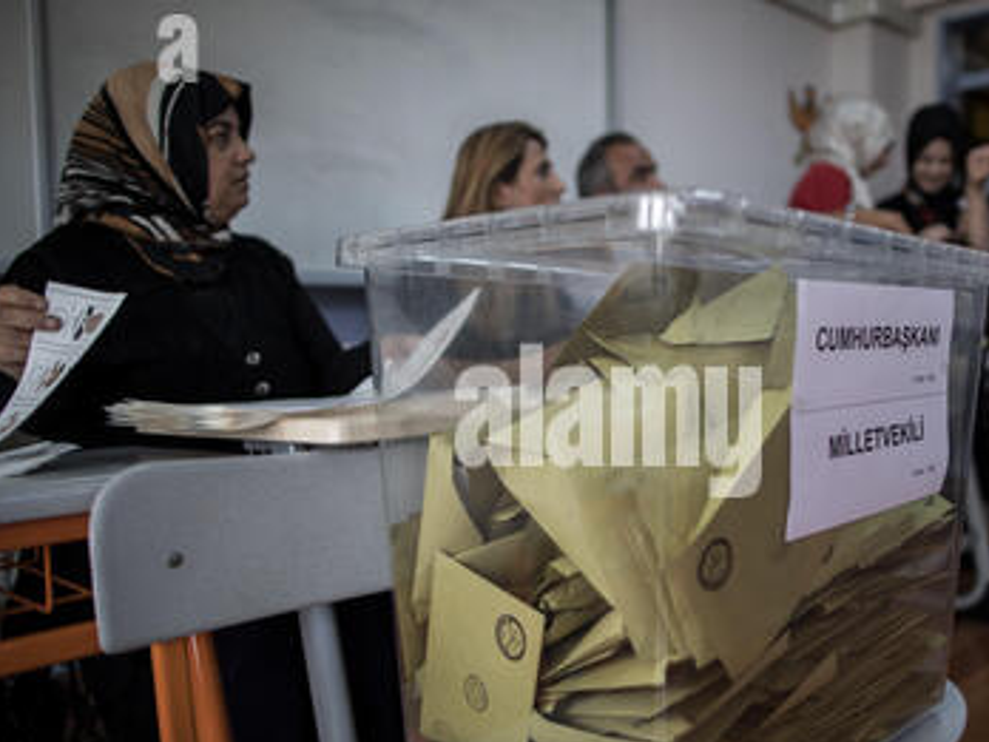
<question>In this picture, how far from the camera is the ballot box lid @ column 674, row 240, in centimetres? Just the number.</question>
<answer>77.5</answer>
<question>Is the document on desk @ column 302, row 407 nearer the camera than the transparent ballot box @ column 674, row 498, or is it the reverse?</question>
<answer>transparent ballot box</answer>
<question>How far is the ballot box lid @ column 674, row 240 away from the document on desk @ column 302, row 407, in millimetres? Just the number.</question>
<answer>615</answer>
